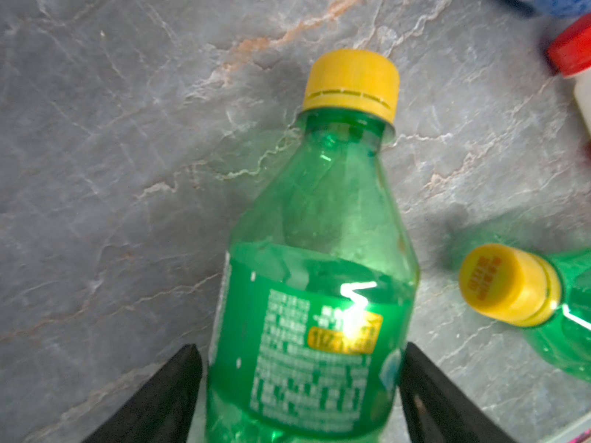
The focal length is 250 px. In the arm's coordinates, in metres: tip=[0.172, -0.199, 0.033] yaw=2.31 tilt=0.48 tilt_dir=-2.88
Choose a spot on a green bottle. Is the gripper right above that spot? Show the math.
Green bottle: pixel (571, 296)
Where the gripper would land: (279, 331)
Offset right in the image ≈ 0.113 m
Offset up in the image ≈ 0.020 m
Image right, in the arm's axes = (cos(yaw), sin(yaw)) = (cos(2.31), sin(2.31)) = (-0.674, 0.739)
Image up, in the arm's axes = (-sin(yaw), cos(yaw)) = (-0.739, -0.674)
Move = offset right × image right + offset up × image up = 0.113 × (-0.674, 0.739) + 0.020 × (-0.739, -0.674) = (-0.091, 0.070) m
Goal = tip + move = (0.172, -0.199) + (-0.091, 0.070) = (0.081, -0.129) m
Distance to move = √((-0.091)² + 0.070²) = 0.115 m
Lined up (within 0.02 m)? 0.115 ≥ 0.02, so no
